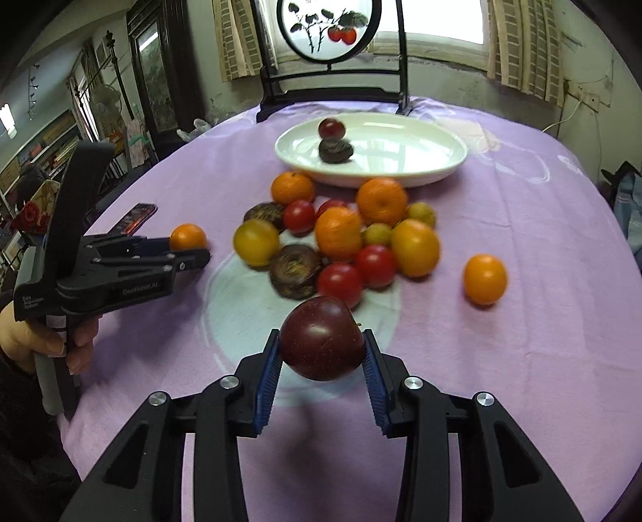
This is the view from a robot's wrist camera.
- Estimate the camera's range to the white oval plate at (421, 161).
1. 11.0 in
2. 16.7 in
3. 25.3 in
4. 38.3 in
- 1
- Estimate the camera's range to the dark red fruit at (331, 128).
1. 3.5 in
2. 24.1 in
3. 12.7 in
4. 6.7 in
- 3
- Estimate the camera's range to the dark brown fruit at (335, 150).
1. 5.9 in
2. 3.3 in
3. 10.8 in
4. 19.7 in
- 3
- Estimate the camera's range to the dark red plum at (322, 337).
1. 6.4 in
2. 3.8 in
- 2
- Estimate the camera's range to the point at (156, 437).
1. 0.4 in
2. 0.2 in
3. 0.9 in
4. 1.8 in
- 4
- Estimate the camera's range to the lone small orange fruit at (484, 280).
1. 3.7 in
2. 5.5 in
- 2
